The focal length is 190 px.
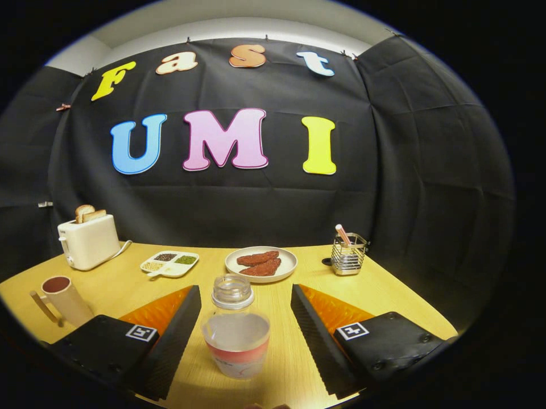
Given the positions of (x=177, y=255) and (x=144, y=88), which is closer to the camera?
(x=177, y=255)

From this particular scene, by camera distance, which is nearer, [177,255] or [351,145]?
[177,255]

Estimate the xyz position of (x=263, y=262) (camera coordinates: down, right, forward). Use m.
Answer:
(0.183, -0.023, 0.494)

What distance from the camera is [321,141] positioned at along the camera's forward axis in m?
0.742

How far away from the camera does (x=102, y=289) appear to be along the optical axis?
0.839ft

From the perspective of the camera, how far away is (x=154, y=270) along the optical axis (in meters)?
0.390

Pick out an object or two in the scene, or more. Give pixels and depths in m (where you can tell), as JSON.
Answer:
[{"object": "toaster", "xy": [88, 241]}, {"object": "divided tray", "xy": [170, 263], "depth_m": 0.442}, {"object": "desk", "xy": [289, 363]}, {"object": "bottle", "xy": [235, 334]}, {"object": "wire holder", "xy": [348, 255]}, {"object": "plate", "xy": [261, 263], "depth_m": 0.489}]

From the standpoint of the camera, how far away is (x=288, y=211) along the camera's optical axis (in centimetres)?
75.1

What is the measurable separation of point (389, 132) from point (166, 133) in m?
1.027

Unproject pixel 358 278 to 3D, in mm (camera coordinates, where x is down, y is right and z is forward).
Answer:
(213, 228, 414)

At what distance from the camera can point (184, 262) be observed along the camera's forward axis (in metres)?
0.458

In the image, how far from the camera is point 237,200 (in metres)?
0.720

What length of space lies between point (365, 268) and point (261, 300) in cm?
32.0

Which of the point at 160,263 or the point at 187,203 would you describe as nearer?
the point at 160,263

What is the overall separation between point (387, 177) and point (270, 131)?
58.7 centimetres

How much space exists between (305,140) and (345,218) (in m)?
0.427

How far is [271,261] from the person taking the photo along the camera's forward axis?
1.607 ft

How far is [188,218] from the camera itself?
2.301ft
